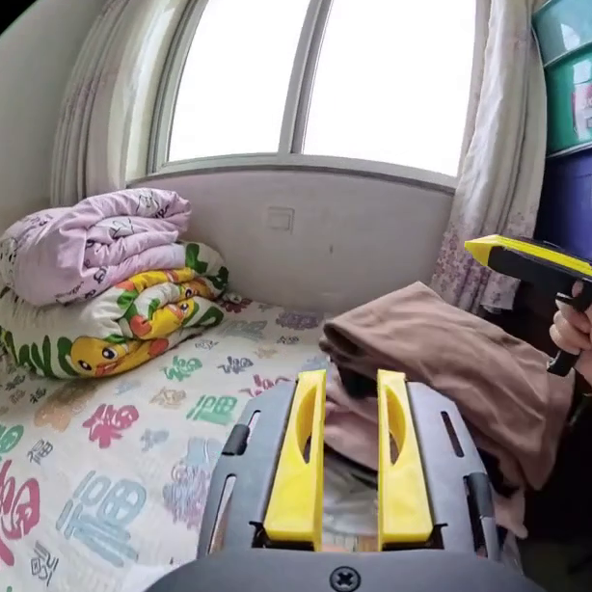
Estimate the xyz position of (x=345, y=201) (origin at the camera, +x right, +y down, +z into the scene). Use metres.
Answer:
(0.162, -0.340, 0.939)

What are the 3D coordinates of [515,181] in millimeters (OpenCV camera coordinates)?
(569, -364, 571)

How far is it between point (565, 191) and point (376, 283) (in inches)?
27.81

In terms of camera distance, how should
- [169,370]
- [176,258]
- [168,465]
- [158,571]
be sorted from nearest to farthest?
1. [158,571]
2. [168,465]
3. [169,370]
4. [176,258]

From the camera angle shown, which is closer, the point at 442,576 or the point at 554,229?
the point at 442,576

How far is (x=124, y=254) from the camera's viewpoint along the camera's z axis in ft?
2.242

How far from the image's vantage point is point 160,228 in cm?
82.6

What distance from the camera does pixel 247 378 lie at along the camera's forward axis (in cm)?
64.4

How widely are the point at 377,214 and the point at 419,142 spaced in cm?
39.1

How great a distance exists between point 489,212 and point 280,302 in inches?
32.43

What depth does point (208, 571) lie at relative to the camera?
3.6 centimetres

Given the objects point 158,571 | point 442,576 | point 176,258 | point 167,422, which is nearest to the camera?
point 442,576

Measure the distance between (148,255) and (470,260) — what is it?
932 mm

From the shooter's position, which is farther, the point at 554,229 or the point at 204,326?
the point at 204,326

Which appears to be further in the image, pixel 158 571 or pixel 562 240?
pixel 562 240

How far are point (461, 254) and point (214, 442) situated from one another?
80.9cm

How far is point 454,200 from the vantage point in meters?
0.789

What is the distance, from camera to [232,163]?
105.2cm

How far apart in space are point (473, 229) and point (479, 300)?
0.215 meters

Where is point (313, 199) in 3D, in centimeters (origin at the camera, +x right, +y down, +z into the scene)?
(5.4, -35.2, 97.3)

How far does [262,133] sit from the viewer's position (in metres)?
1.161

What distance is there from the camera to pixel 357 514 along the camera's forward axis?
0.873ft

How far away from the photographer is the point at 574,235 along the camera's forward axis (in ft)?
1.421
